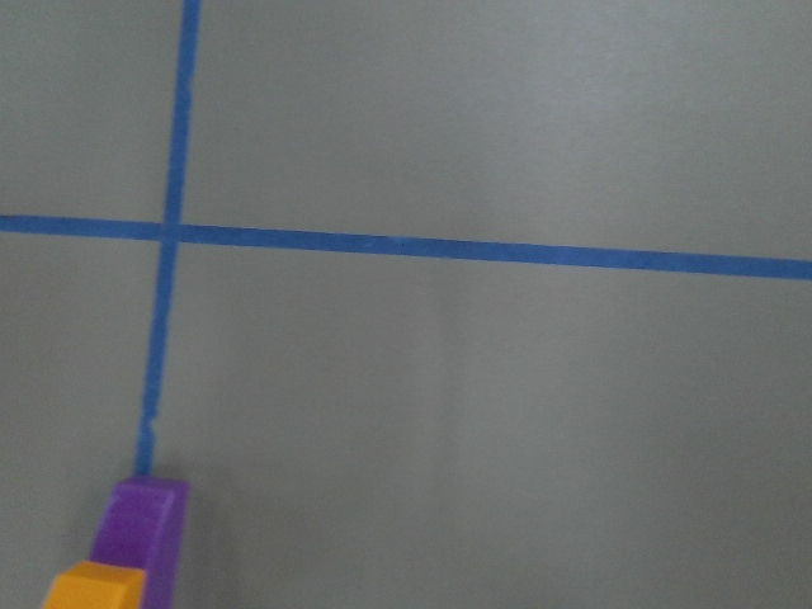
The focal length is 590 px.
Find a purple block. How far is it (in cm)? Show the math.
Location: (140, 533)
Edge pixels: (96, 534), (179, 547)
Apparent size = √((179 - 96)² + (547 - 534)²) = 84 px
True size ≈ 4.0 cm
Depth = focal length × true size / apparent size = 590 × 4.0 / 84 = 28.1 cm
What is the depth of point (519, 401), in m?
0.303
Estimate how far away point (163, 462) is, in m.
0.312
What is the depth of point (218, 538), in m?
0.307
